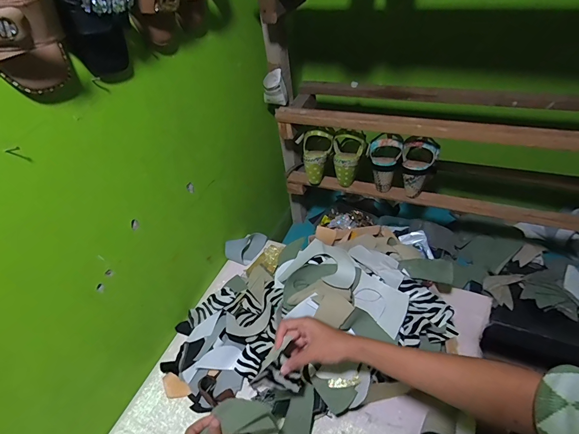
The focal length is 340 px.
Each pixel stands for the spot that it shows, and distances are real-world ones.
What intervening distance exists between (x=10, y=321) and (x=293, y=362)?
1.270ft

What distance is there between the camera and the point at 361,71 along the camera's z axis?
4.130ft

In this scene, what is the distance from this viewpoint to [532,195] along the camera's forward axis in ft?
3.49

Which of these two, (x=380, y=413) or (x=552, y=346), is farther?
(x=552, y=346)

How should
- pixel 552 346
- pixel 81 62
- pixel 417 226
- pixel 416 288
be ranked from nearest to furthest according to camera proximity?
pixel 81 62 → pixel 416 288 → pixel 552 346 → pixel 417 226

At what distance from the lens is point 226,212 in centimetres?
88.5

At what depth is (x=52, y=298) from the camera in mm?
498

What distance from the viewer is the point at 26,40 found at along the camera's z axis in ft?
1.15

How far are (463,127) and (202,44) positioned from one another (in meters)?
0.55

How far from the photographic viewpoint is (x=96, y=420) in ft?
2.00

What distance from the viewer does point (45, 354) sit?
1.649ft

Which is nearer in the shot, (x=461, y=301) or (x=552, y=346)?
(x=461, y=301)

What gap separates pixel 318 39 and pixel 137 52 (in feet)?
2.43

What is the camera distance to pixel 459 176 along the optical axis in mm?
1106

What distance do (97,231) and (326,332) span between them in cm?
38.3

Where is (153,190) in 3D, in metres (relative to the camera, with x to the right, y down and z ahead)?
(-0.251, -0.049, 0.630)

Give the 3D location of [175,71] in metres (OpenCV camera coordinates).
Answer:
(-0.204, -0.260, 0.611)

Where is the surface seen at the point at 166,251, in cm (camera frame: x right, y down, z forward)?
(-24.9, 7.0, 69.4)

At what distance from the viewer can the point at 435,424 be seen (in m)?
0.59

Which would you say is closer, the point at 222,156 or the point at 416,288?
the point at 416,288

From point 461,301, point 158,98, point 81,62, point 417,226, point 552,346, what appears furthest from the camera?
point 417,226

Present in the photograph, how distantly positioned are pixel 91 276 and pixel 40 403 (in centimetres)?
19.5

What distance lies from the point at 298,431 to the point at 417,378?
0.915ft
